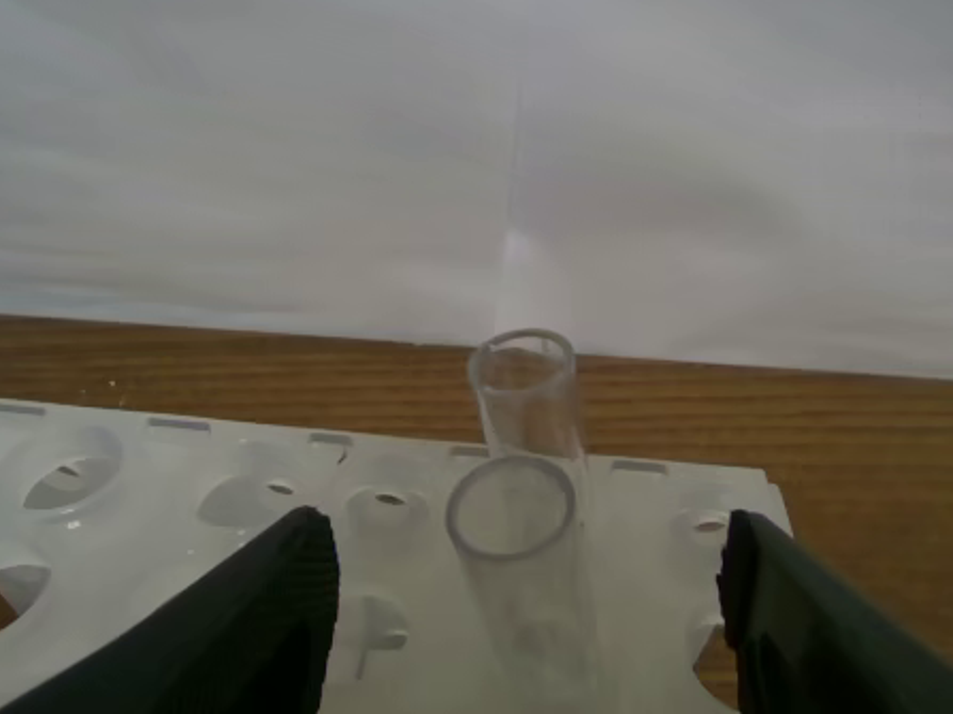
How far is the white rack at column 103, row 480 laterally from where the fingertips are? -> Left by 8.1 cm.
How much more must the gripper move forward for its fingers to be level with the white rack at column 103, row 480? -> 2.8 cm.
